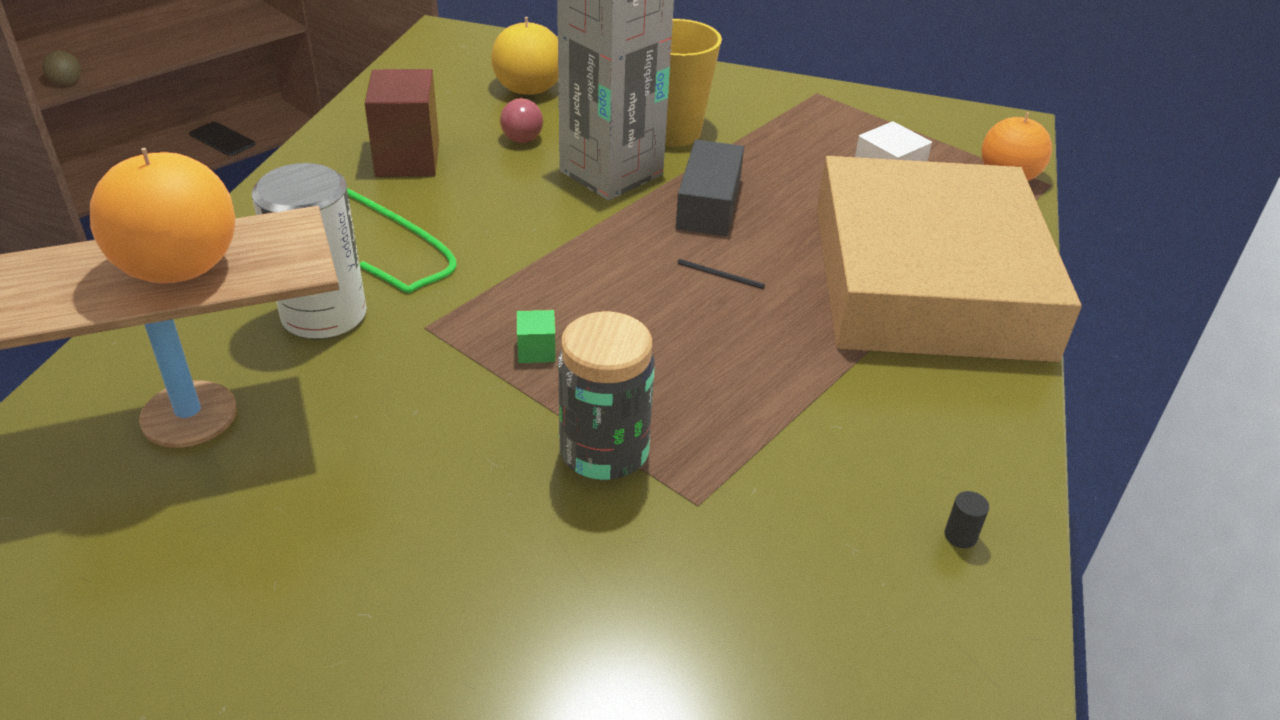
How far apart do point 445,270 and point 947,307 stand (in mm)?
405

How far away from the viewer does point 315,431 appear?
75.2 cm

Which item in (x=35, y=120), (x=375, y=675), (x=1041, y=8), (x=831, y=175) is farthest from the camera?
(x=1041, y=8)

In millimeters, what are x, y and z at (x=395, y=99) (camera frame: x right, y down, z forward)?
(-221, -235, 965)

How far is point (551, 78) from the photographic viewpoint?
112.1 centimetres

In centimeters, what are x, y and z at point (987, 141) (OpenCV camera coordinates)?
(33.4, -21.0, 102.7)

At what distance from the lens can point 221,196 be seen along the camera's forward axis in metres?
0.647

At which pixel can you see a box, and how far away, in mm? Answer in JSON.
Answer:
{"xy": [941, 261], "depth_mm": 839}

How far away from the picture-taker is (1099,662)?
56.01 inches

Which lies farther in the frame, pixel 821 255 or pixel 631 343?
pixel 821 255

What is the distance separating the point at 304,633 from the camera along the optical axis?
2.055 feet

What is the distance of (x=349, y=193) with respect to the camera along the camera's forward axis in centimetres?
97.8

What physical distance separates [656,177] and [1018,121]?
0.348 metres

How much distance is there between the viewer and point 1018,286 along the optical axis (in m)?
0.817

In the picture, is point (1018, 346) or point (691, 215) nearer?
point (1018, 346)

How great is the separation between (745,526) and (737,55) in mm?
2413

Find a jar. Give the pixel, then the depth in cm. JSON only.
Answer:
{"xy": [605, 395], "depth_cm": 66.8}

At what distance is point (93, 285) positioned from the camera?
2.172ft

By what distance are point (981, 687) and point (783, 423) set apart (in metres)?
0.233
